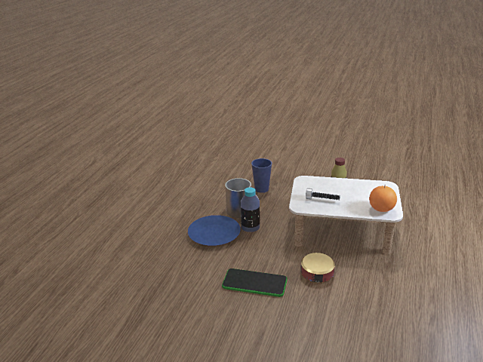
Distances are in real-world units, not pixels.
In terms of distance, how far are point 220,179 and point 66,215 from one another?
20.26 inches

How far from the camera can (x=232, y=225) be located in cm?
149.3

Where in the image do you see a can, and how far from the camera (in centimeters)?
(317, 268), 128.1 centimeters

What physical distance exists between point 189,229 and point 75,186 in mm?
500

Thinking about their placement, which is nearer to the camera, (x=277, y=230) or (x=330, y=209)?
(x=330, y=209)

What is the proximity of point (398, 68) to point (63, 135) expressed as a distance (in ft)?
5.848

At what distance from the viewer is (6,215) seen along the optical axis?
158.7cm

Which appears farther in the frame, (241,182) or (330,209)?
(241,182)

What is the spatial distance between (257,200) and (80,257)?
1.675 feet

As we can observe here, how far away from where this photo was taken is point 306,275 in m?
1.286

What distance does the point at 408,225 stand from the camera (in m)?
1.494

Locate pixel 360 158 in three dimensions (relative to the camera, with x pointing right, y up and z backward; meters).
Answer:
(0.433, 0.081, -1.871)

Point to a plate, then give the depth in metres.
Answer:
[213,230], 1.487 metres

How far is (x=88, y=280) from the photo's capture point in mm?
1310

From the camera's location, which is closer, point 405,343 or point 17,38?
point 405,343

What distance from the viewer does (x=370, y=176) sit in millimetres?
1757

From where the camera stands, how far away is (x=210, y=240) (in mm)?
1446

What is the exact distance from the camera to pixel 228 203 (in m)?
1.541

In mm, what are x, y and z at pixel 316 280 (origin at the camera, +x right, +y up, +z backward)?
(187, -247, -1277)
